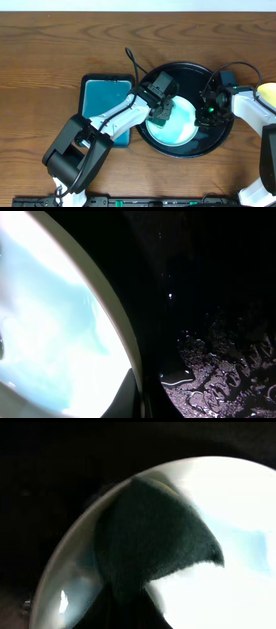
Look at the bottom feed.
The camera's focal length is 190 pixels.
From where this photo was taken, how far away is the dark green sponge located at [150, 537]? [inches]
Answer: 3.9 inches.
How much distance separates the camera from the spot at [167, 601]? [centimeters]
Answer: 12.6 centimeters.
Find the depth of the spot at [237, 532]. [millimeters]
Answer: 132 millimeters.
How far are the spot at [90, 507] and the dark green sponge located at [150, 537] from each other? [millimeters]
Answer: 37 millimeters.
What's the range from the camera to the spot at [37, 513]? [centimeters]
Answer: 9.4 centimeters.
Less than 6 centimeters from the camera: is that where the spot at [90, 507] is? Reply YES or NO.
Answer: NO.
